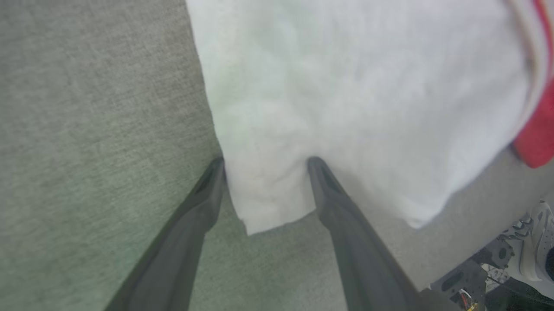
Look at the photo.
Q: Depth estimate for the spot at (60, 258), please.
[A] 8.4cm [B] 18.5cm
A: [A] 8.4cm
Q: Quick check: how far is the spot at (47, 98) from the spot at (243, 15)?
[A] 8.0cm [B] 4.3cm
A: [A] 8.0cm
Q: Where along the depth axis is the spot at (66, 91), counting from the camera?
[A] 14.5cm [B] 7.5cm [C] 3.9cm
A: [B] 7.5cm
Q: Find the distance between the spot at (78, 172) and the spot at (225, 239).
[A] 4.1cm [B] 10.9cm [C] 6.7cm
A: [C] 6.7cm
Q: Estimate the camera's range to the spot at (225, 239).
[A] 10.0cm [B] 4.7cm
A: [A] 10.0cm
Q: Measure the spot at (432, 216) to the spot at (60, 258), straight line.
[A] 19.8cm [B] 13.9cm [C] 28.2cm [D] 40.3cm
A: [A] 19.8cm
